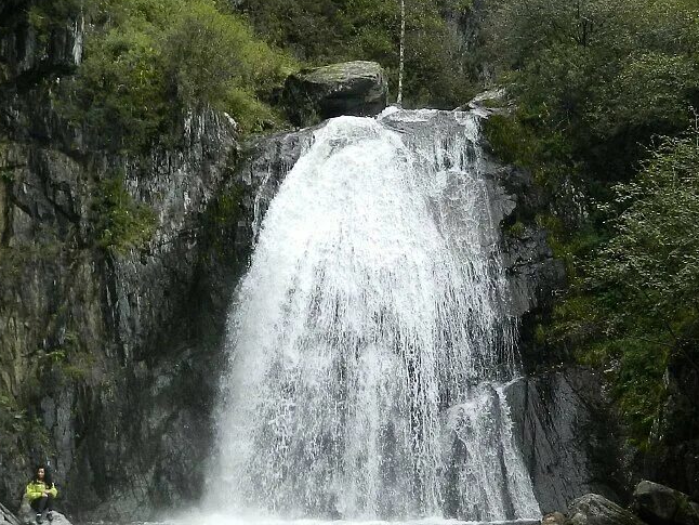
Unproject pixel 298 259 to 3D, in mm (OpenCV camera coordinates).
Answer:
(-1173, -11, 22241)

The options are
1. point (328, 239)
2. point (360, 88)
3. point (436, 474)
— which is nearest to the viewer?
point (436, 474)

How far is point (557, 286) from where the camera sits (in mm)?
21651

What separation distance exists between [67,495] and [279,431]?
469 centimetres

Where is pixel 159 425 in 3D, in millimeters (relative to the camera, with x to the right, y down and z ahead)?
(-4310, 3805, 21236)

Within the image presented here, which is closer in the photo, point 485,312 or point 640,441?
point 640,441

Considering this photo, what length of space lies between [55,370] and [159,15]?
10625 mm

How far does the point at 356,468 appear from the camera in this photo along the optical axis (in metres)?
19.3

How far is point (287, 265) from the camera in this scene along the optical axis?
22187 mm

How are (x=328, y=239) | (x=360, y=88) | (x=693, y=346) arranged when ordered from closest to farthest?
(x=693, y=346)
(x=328, y=239)
(x=360, y=88)

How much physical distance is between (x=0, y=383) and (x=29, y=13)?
315 inches

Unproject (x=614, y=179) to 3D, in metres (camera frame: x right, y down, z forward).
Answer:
(6.94, -2.14, 23.66)

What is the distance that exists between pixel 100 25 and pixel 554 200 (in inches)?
473

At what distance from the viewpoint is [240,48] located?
88.2ft

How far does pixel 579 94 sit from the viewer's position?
24.4 m

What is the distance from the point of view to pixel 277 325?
21.4 m

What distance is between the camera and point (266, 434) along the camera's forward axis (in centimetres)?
2027

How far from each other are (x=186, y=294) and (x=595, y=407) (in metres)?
10.1

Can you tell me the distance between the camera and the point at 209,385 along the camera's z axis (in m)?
21.5

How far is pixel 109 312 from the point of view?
71.0 feet

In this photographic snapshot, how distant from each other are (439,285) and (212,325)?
5474mm

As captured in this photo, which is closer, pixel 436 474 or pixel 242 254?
pixel 436 474

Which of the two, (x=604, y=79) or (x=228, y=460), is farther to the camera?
(x=604, y=79)
